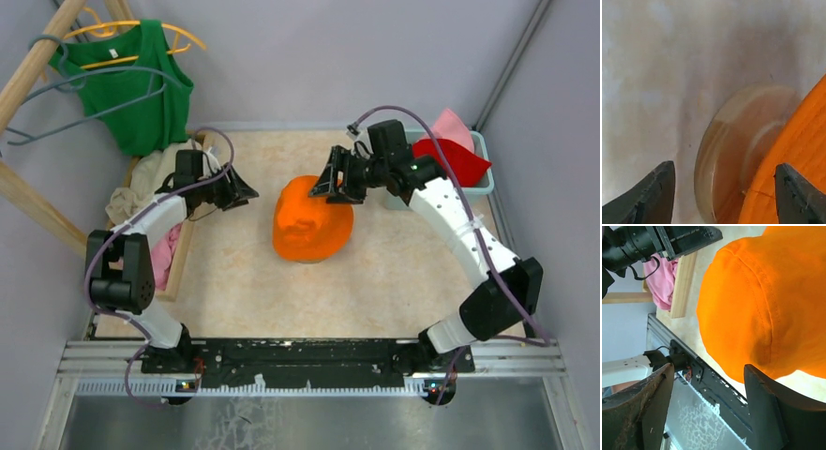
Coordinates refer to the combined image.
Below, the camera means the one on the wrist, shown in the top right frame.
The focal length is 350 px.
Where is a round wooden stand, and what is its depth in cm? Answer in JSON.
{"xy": [737, 158], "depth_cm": 29.2}
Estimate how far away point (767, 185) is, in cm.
21.0
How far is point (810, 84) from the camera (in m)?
0.385
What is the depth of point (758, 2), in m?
0.302
